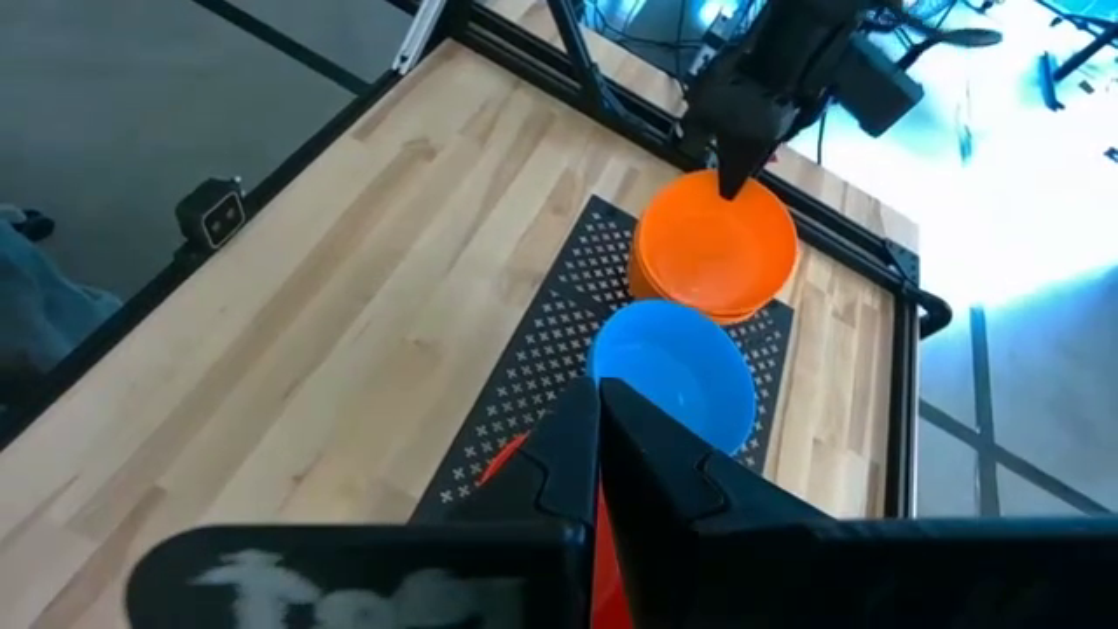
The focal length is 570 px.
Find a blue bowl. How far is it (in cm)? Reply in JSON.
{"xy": [661, 348], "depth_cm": 42.7}
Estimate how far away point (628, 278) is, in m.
0.476
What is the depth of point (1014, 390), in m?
2.143
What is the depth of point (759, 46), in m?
0.374
